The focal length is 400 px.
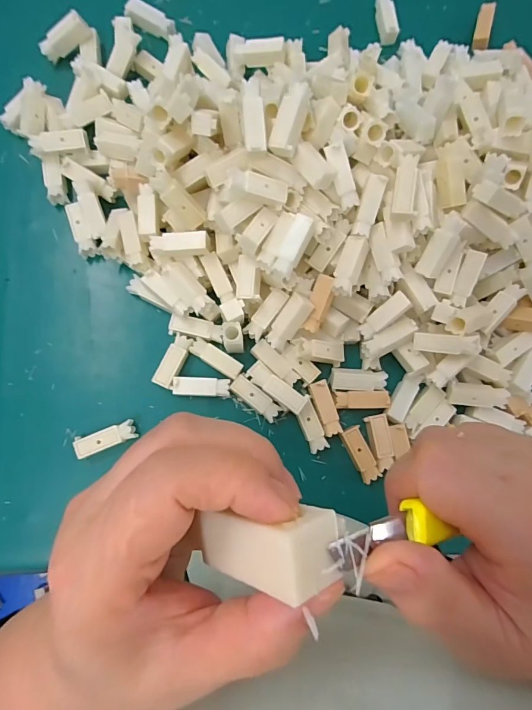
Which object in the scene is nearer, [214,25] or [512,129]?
[512,129]

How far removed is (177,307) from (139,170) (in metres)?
0.15

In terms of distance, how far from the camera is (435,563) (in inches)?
4.78

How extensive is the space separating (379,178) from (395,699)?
40.0 cm

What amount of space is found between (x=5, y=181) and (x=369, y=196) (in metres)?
0.43

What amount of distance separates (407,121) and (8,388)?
20.49 inches

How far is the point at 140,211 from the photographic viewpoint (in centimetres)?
43.5

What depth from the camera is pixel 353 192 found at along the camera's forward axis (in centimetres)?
39.9

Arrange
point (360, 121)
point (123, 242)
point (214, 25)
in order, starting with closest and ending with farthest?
point (360, 121)
point (123, 242)
point (214, 25)

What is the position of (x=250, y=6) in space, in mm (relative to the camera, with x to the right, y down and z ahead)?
(-20, -469, 548)

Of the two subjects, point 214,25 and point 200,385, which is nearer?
point 200,385

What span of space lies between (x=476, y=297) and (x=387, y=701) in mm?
430

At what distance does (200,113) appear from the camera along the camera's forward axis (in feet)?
1.27

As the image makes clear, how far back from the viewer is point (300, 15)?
1.793 feet

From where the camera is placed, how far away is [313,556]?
0.353ft

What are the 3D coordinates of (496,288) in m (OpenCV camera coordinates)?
(0.263, -0.075, 0.455)

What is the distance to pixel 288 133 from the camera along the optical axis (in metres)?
0.37

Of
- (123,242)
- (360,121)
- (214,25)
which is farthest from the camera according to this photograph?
(214,25)

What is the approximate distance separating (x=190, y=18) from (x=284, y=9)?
0.13m

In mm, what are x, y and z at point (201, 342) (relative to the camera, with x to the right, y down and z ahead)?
(-72, -14, 448)

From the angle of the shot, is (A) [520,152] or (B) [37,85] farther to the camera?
(B) [37,85]

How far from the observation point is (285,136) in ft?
1.22

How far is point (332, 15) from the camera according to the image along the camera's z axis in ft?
1.80
